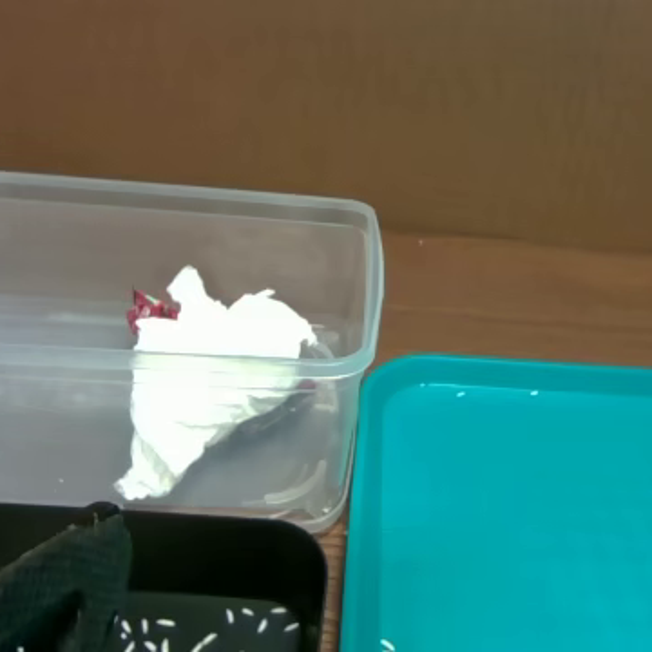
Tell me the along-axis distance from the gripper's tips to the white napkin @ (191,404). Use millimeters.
175 millimeters
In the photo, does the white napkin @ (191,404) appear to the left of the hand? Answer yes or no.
yes
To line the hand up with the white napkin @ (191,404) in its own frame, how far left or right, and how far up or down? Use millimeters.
110 millimeters left, then 91 millimeters down
